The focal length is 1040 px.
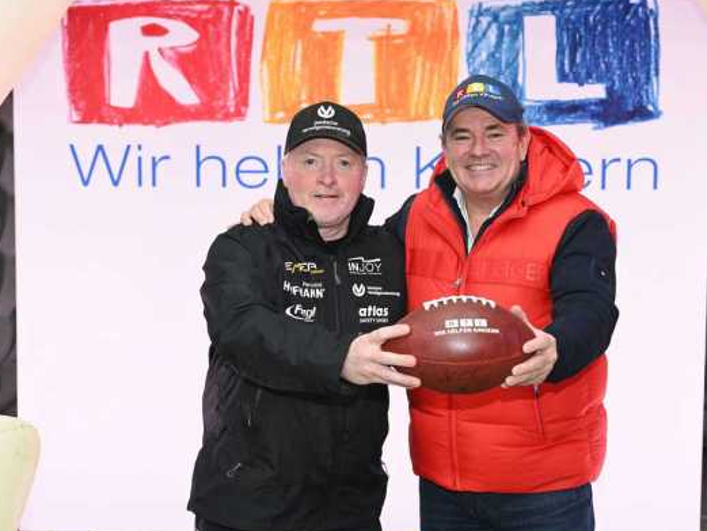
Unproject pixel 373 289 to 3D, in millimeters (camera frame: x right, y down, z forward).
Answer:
(45, 54, 2322)

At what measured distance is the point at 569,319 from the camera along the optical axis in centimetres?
220

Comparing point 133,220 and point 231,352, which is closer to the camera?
point 231,352

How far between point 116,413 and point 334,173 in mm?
2170

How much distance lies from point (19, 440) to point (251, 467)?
1.59ft

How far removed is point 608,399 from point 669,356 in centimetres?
28

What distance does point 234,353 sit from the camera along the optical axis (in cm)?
216

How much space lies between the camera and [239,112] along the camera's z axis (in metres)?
3.99

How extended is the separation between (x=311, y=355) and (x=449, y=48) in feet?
7.06

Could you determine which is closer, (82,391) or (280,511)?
(280,511)

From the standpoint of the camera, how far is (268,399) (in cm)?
222

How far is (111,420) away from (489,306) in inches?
93.5

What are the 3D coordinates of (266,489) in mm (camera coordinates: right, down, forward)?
(-184, 474, 2206)

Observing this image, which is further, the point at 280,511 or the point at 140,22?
the point at 140,22

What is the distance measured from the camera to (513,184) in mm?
2362

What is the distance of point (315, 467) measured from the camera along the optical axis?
2218 mm

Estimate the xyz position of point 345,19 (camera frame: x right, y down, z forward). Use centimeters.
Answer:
(-3, -93, 396)

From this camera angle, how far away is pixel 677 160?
12.9 feet

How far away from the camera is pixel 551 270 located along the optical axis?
7.59 ft

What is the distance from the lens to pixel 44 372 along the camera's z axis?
4103mm

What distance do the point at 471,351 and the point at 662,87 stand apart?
2.17m
